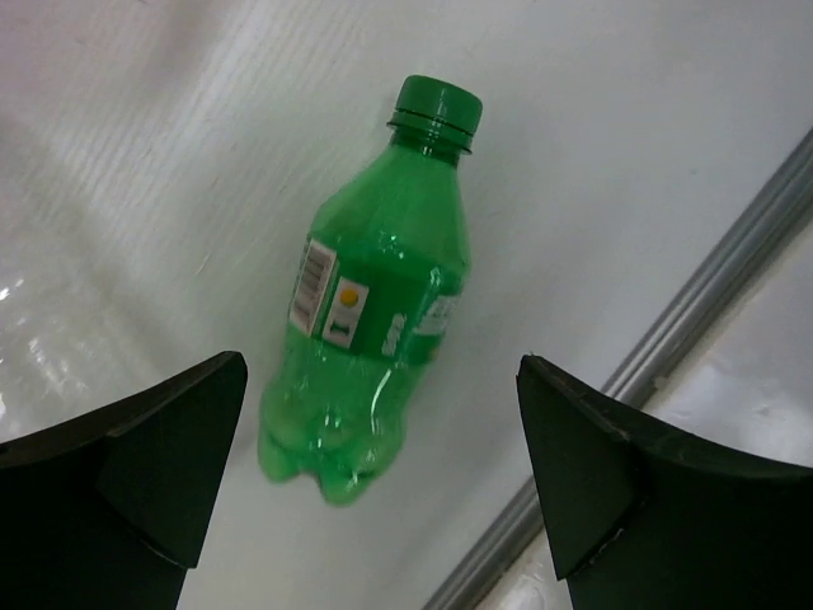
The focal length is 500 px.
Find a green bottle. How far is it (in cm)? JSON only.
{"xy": [385, 257], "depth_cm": 16.3}
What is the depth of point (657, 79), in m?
0.221
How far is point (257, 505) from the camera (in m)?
0.248
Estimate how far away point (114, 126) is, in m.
0.181
